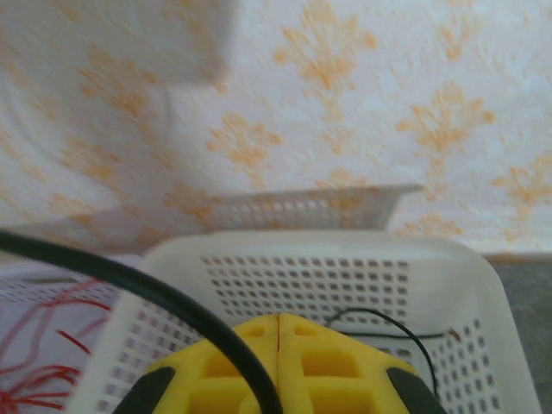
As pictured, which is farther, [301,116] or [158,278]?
[158,278]

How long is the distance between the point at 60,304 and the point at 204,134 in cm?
29.3

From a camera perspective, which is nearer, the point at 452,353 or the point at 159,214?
the point at 452,353

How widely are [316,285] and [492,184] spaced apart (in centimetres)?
15.8

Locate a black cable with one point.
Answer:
[173, 302]

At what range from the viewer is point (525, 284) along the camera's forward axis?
0.295 m

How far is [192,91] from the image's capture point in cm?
22.9

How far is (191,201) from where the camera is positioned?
1.057 ft

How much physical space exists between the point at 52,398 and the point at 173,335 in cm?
15.8

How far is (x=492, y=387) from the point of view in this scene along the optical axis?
18.1 centimetres

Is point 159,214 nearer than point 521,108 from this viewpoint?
No

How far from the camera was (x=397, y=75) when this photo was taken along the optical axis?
202mm

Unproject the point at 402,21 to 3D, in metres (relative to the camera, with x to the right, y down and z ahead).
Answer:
(0.066, -0.097, 0.178)

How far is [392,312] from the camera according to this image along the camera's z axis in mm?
273

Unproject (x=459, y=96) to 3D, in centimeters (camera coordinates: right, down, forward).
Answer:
(11.1, -6.7, 20.6)

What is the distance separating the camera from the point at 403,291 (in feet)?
0.850

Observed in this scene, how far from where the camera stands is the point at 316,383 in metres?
0.059

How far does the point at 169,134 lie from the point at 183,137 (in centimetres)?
1.1
